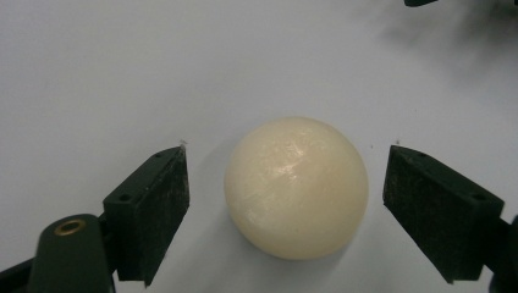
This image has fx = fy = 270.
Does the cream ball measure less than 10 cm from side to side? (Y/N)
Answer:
Y.
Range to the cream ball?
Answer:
11.5 cm.
